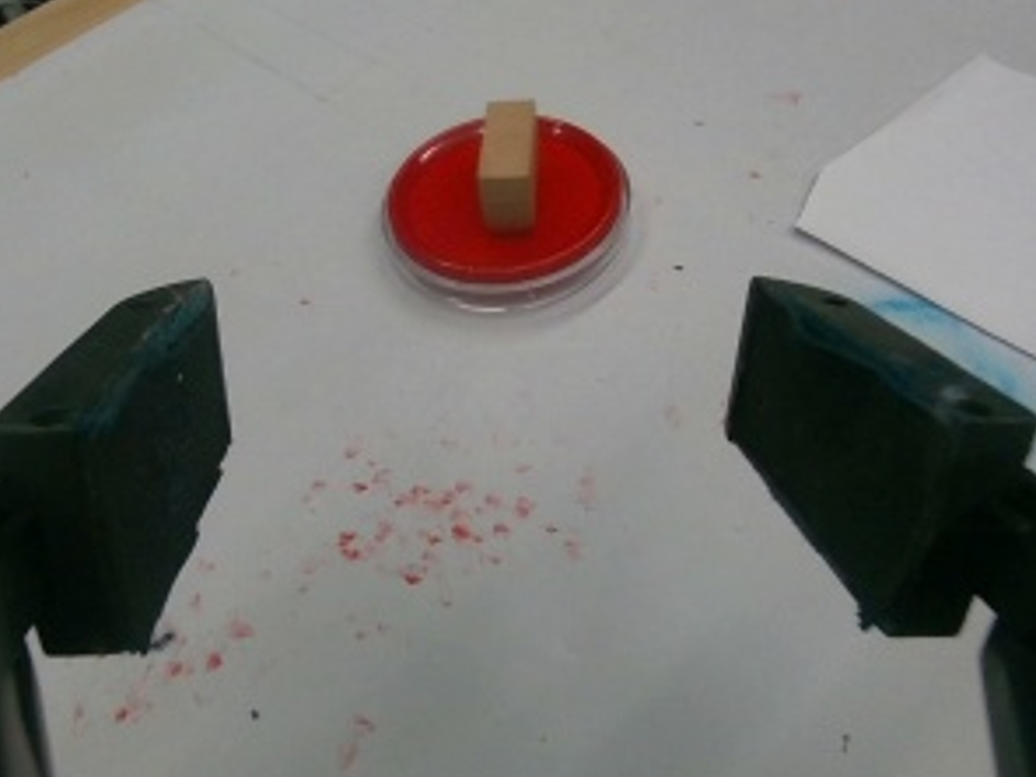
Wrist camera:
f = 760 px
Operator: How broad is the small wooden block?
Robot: It measures about 16 mm.
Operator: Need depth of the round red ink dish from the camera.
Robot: Roughly 227 mm.
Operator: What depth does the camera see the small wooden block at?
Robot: It's about 227 mm away.
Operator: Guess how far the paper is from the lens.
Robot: Somewhere near 230 mm.
